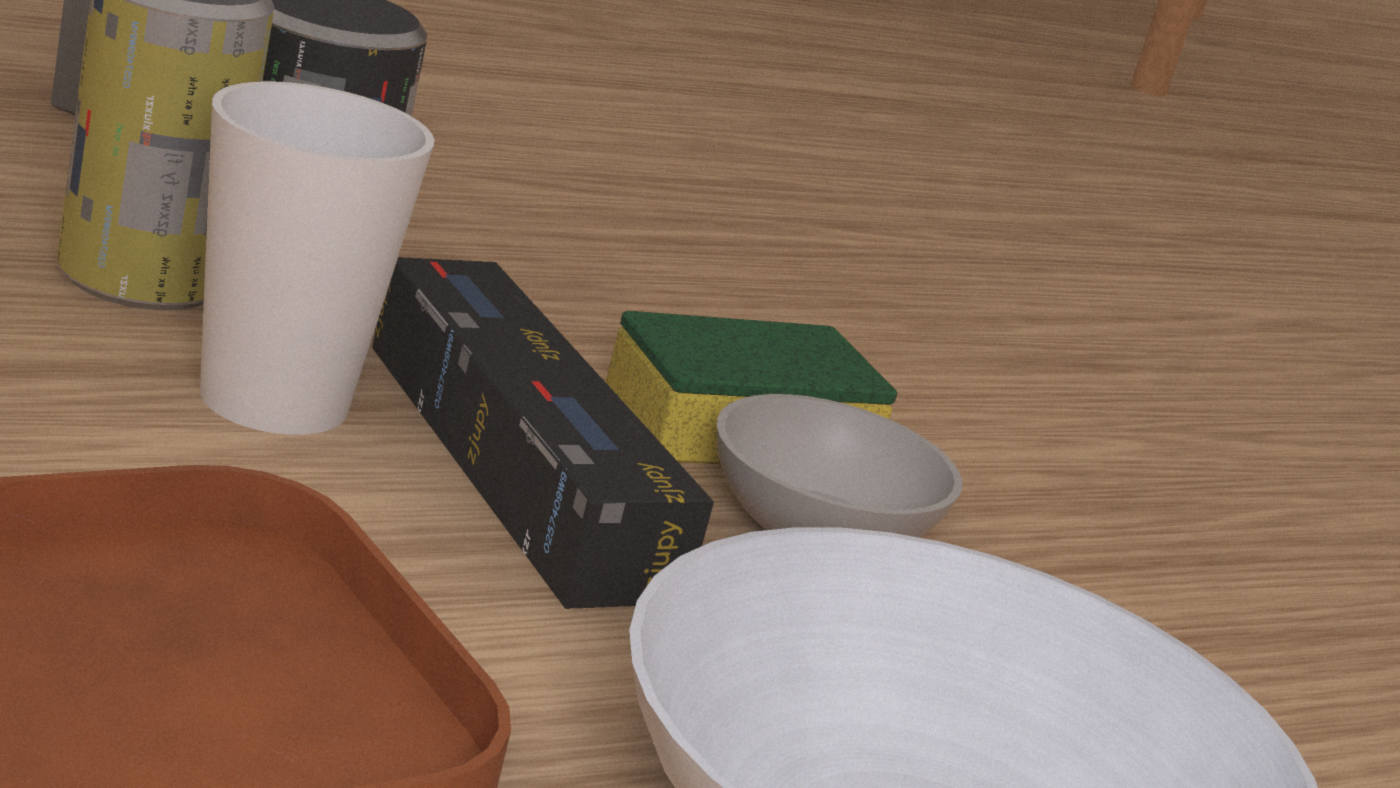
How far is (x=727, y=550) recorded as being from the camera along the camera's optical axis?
0.63m

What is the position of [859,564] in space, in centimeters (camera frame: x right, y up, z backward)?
(4.9, -5.3, -65.6)

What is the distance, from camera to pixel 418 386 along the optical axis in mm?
786

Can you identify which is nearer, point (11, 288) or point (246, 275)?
point (246, 275)

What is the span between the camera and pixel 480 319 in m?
0.78

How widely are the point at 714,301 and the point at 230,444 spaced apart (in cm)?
30.0

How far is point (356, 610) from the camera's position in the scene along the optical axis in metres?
0.64

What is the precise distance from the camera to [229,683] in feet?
1.94

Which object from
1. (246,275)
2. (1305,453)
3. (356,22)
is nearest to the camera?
(246,275)

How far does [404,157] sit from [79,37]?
0.33 meters

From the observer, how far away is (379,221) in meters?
0.71

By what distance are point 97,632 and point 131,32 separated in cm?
26.1

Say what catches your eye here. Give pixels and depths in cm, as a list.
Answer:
- cup [300,247]: 70.7 cm
- box [538,432]: 70.0 cm

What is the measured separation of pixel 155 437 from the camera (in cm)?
71.8

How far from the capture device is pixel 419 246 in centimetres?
94.2

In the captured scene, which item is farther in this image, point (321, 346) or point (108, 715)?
point (321, 346)

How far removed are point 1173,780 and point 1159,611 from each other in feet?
0.56

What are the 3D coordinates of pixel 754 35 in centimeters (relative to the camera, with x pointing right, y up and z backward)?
(3.8, 24.8, -146.4)
